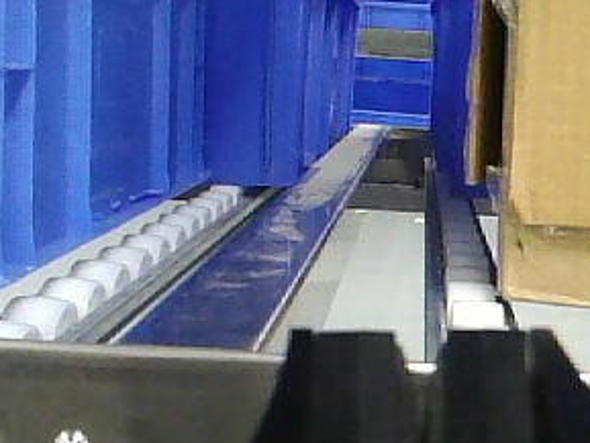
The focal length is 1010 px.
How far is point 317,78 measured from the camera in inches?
30.92

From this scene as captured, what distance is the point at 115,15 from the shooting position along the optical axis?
0.507 m

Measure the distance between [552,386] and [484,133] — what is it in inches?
14.07

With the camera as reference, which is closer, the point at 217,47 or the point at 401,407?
the point at 401,407

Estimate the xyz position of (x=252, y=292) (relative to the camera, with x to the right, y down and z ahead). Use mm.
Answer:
(-15, 27, 396)

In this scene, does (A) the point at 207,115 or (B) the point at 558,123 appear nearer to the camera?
(B) the point at 558,123

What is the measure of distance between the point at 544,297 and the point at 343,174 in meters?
0.283

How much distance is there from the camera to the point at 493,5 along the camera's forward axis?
1.415 ft

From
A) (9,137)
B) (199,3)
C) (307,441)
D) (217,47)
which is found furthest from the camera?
(217,47)

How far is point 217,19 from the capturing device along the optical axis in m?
0.735

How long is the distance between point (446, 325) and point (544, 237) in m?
0.056

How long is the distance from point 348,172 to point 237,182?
0.099m

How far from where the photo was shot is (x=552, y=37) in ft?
1.325

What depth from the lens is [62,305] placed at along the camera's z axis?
0.410m

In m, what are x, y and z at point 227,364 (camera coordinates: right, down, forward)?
(-0.016, 0.037, 0.269)

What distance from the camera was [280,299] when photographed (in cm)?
40.7

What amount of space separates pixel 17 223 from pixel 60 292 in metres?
0.047

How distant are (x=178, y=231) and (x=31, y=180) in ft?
0.623

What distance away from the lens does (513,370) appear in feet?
0.339

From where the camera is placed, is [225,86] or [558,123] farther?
[225,86]

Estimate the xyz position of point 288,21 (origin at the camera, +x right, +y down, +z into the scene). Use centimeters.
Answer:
(-0.4, -14.5, 73.5)

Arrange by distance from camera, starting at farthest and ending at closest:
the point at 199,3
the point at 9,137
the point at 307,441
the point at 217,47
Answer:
the point at 217,47 → the point at 199,3 → the point at 9,137 → the point at 307,441

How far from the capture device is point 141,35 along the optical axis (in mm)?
555
